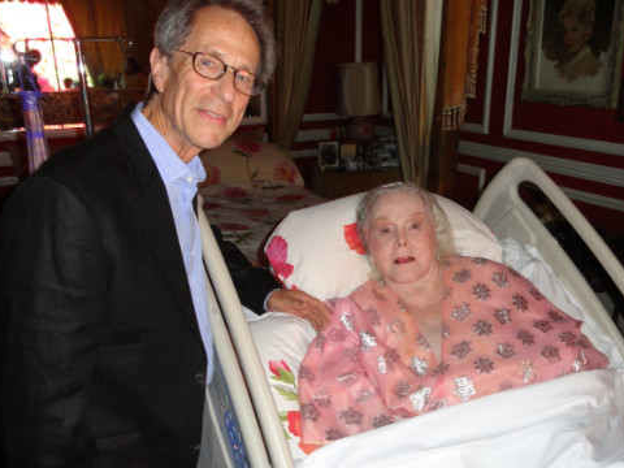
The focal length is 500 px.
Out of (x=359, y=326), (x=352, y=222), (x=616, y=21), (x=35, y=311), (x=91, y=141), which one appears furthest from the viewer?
(x=616, y=21)

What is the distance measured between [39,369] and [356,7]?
16.6ft

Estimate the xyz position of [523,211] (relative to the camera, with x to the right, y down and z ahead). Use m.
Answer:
(0.86, -0.09, 2.02)

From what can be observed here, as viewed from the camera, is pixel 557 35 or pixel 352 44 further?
pixel 352 44

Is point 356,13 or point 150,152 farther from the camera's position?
point 356,13

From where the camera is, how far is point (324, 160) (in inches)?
183

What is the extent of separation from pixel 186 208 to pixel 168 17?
41 cm

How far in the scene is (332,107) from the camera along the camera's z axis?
5348 millimetres

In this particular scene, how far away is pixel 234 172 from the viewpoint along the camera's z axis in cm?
398

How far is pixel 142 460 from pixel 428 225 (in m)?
1.10

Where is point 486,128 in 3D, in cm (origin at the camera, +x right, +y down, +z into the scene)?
(140, -85, 400)

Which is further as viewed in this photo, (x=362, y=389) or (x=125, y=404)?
(x=362, y=389)

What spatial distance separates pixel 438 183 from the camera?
2457mm

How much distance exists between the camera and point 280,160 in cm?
418

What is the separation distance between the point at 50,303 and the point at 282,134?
388 centimetres

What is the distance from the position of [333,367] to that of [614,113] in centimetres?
273

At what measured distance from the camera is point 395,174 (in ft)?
14.6

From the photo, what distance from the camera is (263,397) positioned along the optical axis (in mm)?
1040

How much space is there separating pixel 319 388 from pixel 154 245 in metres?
0.64

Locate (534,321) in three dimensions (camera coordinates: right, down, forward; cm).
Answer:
(68, 27, 152)

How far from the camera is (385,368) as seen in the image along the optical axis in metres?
1.41

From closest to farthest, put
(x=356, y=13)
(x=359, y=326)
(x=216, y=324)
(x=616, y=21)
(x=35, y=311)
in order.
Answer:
(x=35, y=311) → (x=216, y=324) → (x=359, y=326) → (x=616, y=21) → (x=356, y=13)

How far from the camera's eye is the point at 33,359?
856mm
